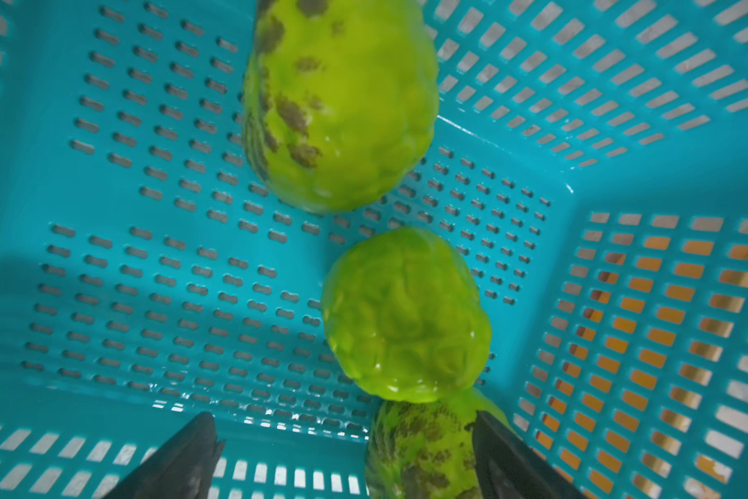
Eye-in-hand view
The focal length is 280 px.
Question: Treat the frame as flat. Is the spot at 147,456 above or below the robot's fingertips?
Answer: The spot at 147,456 appears below the robot's fingertips in the frame.

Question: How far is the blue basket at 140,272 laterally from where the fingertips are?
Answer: The side offset from the fingertips to the blue basket works out to 10.5 cm left.

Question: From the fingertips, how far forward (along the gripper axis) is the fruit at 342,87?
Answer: Along the gripper's pointing direction, the fruit at 342,87 lies ahead of the fingertips by 2.8 cm.

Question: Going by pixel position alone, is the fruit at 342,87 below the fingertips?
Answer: No.

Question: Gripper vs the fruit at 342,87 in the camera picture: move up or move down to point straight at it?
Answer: In the wrist camera frame, the gripper points at the fruit at 342,87 by going up.

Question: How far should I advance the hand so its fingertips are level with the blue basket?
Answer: The forward distance from the fingertips along the gripper's axis to the blue basket is 6.2 cm.

